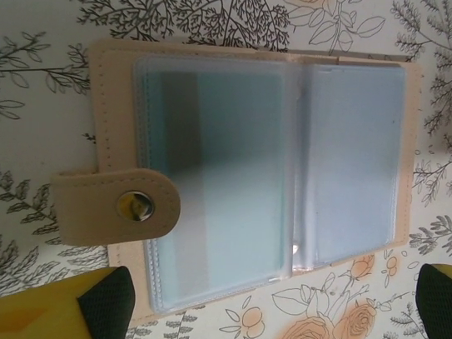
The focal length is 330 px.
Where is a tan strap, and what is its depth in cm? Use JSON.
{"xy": [86, 198], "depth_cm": 9.0}
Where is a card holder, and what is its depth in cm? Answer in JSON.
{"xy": [283, 149], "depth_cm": 13.7}
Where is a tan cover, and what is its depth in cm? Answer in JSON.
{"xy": [112, 57], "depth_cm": 10.7}
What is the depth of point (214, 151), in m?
0.123
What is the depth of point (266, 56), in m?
0.133
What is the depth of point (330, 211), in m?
0.155
